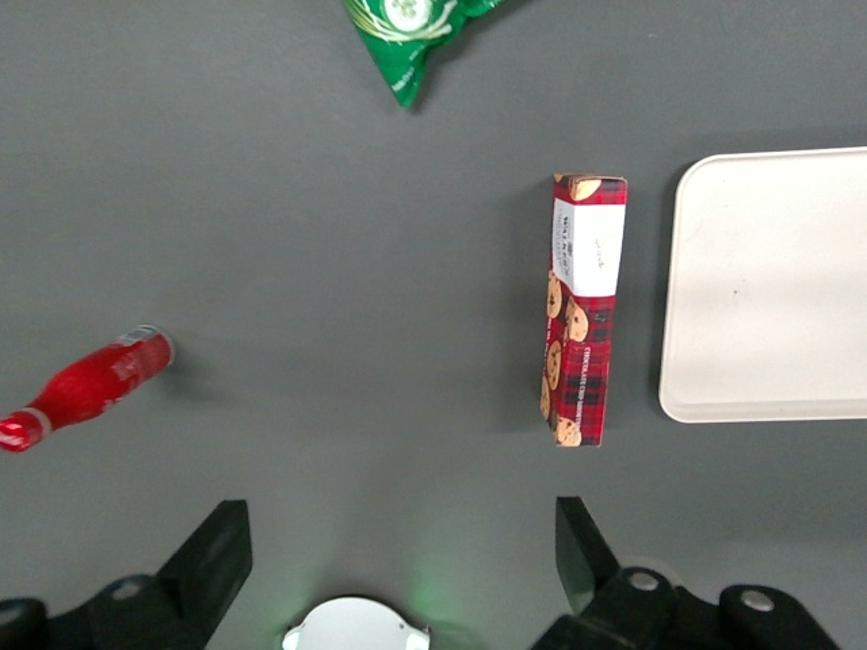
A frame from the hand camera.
- fingertips → the red bottle: 15 inches
